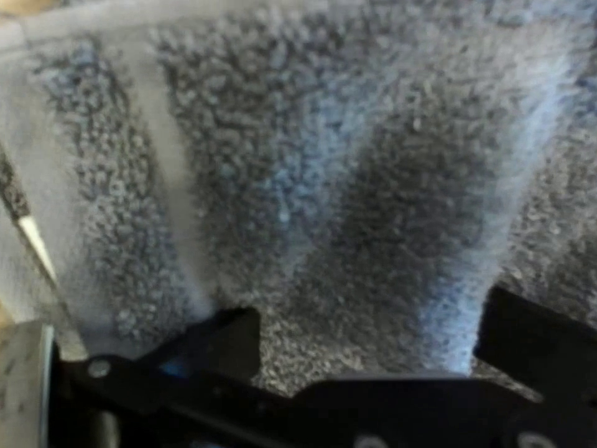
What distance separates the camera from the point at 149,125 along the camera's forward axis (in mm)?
107

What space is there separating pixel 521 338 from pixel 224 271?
0.087 metres

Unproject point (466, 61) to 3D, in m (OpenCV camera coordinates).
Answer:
(0.039, -0.038, 0.111)

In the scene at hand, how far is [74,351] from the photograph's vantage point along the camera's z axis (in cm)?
9.7

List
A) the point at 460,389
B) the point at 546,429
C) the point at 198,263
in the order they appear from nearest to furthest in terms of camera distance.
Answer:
the point at 546,429
the point at 460,389
the point at 198,263

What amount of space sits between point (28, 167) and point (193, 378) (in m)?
0.062

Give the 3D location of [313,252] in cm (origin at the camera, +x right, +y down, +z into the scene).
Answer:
(0.4, 0.9, 13.5)

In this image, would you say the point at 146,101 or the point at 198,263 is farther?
the point at 198,263

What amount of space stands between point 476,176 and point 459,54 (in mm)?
31

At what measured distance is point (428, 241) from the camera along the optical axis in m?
0.131

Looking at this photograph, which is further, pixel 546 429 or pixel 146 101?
pixel 146 101

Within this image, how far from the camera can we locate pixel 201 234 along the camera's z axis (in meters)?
0.124

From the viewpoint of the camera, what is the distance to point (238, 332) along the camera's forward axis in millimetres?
122

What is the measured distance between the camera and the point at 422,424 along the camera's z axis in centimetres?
8.5

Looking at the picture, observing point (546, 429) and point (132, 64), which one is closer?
point (546, 429)

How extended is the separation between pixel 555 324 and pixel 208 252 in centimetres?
9.3

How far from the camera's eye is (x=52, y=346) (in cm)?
9.8

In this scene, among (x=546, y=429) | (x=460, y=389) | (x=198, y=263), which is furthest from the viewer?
(x=198, y=263)

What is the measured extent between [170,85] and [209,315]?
0.061 m

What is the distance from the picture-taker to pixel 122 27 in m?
0.096

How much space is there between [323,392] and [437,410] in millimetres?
22

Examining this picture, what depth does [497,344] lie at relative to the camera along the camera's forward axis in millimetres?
144

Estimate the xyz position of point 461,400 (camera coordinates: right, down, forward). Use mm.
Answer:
(32, 35, 92)
